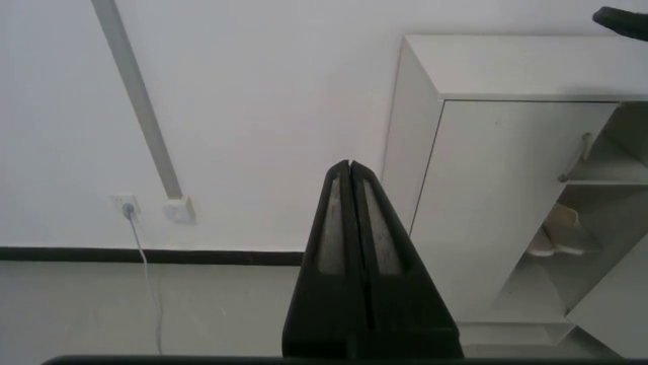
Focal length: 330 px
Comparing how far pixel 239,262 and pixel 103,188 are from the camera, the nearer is pixel 103,188.
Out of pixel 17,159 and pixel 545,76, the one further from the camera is pixel 17,159.
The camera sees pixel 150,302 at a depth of 109.2 cm.
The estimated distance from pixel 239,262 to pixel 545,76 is 101.3 cm.
